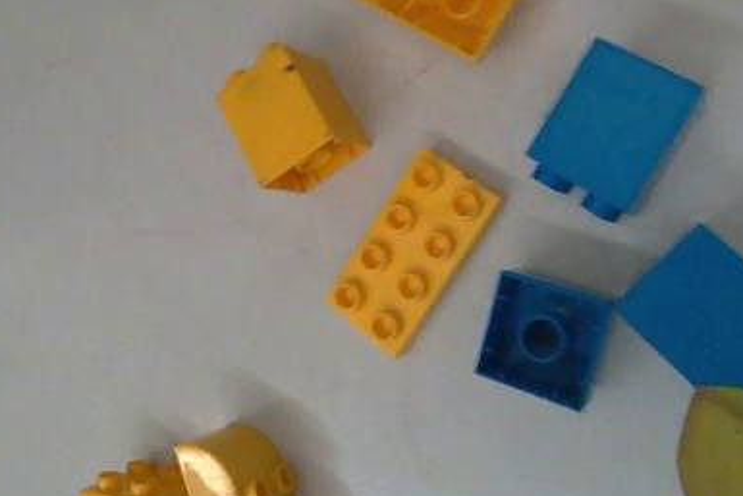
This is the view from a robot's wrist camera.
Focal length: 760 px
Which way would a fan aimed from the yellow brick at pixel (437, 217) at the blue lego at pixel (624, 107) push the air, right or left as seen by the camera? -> right
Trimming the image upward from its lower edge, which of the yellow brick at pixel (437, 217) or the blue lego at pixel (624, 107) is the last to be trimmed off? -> the blue lego
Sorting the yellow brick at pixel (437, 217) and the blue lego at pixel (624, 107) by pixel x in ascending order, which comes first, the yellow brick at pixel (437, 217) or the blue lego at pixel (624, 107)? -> the yellow brick
